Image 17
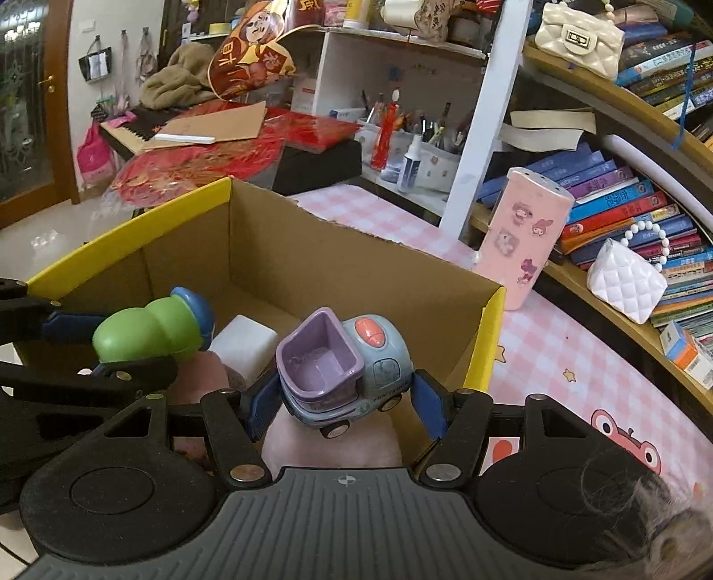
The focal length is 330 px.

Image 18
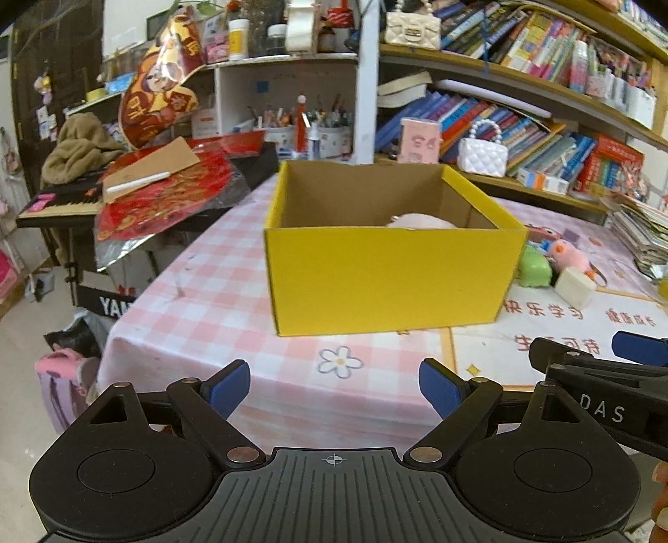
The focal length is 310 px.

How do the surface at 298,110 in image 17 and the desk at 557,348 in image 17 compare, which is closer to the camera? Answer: Between the surface at 298,110 in image 17 and the desk at 557,348 in image 17, the one closer to the camera is the desk at 557,348 in image 17.
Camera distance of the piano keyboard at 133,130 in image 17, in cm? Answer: Measured from the camera, the piano keyboard at 133,130 in image 17 is 70.2 centimeters away.
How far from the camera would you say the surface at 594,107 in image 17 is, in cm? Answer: Relative to the camera, the surface at 594,107 in image 17 sits at a depth of 34.8 centimeters.
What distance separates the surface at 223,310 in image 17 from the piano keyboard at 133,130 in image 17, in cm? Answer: Straight-line distance, the surface at 223,310 in image 17 to the piano keyboard at 133,130 in image 17: 78.2 centimeters.
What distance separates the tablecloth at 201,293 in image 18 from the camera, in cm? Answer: The tablecloth at 201,293 in image 18 appears at a camera distance of 34.8 centimeters.
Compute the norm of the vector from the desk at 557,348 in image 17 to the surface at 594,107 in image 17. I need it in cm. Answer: In the real scene, the desk at 557,348 in image 17 and the surface at 594,107 in image 17 are separated by 38.5 centimeters, point to point.
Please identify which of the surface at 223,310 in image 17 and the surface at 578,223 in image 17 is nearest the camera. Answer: Of the two, the surface at 223,310 in image 17 and the surface at 578,223 in image 17, the one nearest the camera is the surface at 223,310 in image 17.
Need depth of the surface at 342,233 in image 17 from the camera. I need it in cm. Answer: The camera is separated from the surface at 342,233 in image 17 by 23.8 centimeters.
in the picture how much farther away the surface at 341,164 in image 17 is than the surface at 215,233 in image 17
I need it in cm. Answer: Measured from the camera, the surface at 341,164 in image 17 sits behind the surface at 215,233 in image 17 by 31.6 centimeters.
